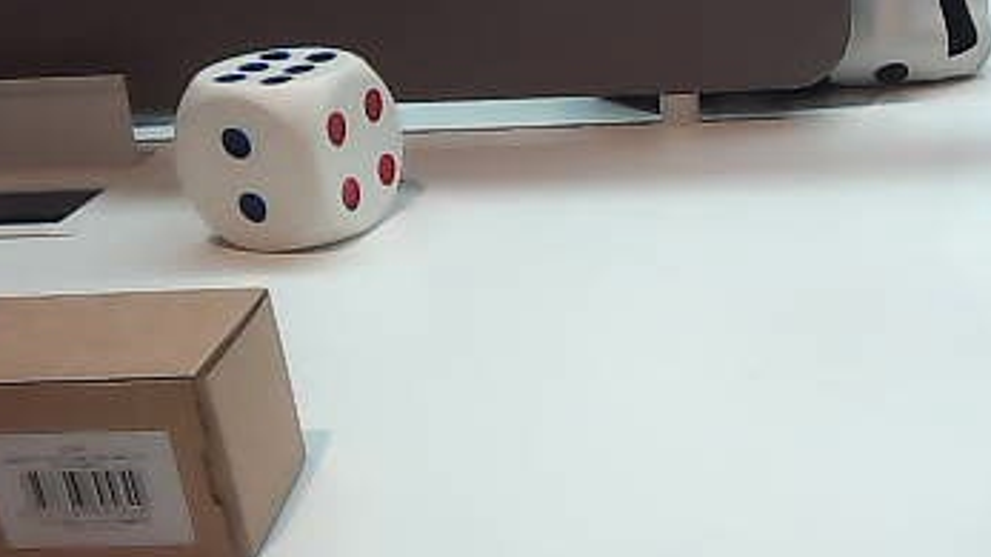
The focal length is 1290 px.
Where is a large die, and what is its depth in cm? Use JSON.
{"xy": [287, 132], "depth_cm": 60.6}
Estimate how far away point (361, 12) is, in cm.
76.3
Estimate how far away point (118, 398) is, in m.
0.383
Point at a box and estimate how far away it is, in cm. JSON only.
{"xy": [115, 432], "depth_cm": 38.8}
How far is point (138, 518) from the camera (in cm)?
40.1
